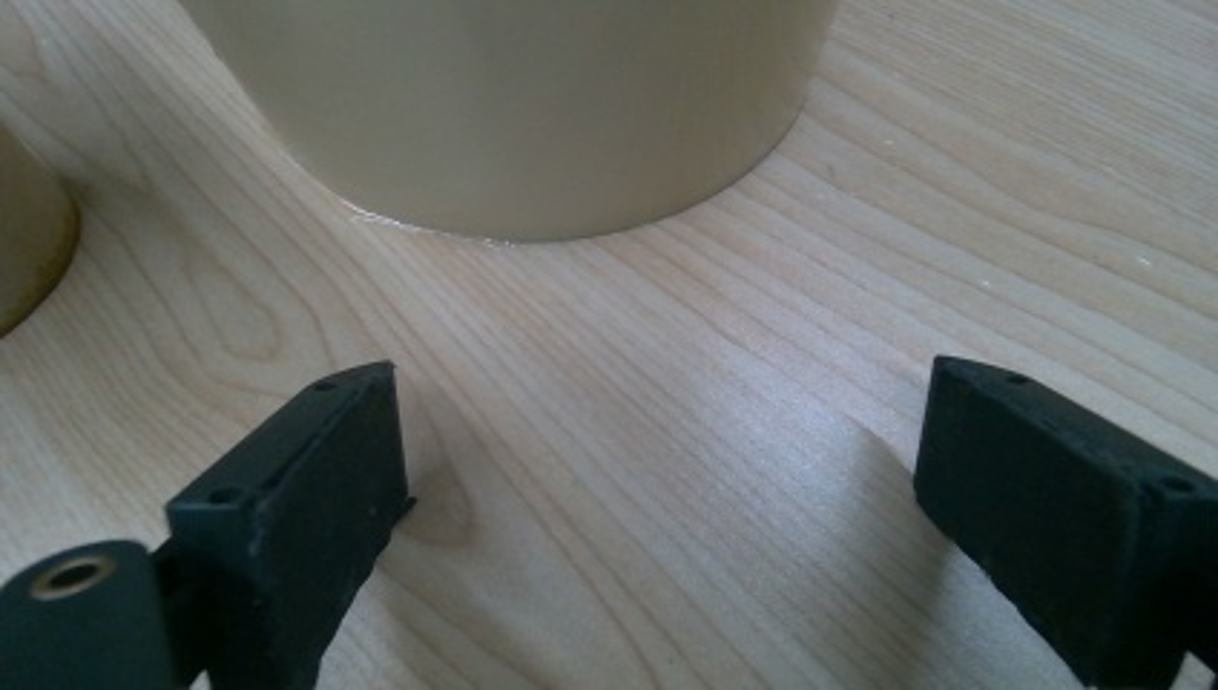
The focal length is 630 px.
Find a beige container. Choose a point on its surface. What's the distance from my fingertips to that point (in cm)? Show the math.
Where the fingertips would meet: pixel (657, 381), depth ≈ 11.2 cm
Beige container: pixel (527, 119), depth ≈ 9.7 cm
Forward = object depth − fingertip depth = 9.7 − 11.2 = -1.5 cm
Right of the fingertips ≈ -2.1 cm
Down from the fingertips ≈ -4.1 cm
Total distance = √(forward² + right² + down²) = √((-1.5)² + (-2.1)² + (-4.1)²) = 4.8 cm
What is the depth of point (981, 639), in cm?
8.9
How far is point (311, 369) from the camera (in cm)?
11.0
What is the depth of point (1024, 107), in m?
0.14
